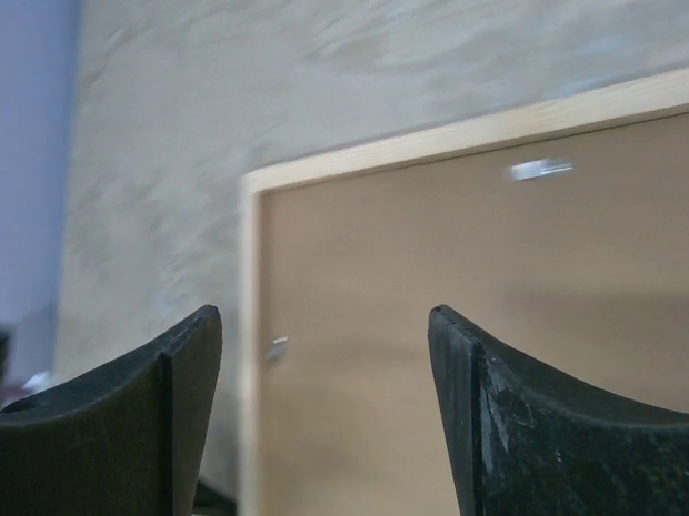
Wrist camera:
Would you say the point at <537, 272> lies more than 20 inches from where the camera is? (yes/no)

No

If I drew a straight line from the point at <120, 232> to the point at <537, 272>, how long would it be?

15.7 inches

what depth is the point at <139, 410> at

3.3 inches

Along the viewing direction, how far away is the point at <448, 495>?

9.7 inches

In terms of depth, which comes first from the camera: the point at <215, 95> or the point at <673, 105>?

The point at <673, 105>

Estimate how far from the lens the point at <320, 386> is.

12.0 inches

